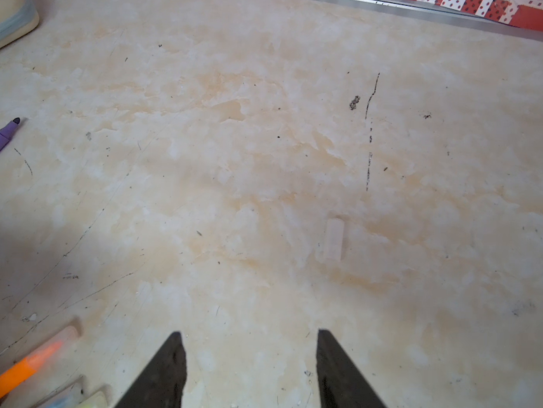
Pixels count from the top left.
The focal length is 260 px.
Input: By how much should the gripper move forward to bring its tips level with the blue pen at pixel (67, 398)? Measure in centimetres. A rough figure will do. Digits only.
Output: 6
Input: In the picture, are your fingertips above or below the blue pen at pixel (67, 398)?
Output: above
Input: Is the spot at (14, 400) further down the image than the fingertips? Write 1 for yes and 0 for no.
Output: 1
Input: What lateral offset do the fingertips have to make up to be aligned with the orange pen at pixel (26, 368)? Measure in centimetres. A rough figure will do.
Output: left by 19
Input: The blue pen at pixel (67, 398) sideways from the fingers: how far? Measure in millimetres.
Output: left by 156
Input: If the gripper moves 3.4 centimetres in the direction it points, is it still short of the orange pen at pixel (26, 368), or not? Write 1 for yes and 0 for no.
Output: 1
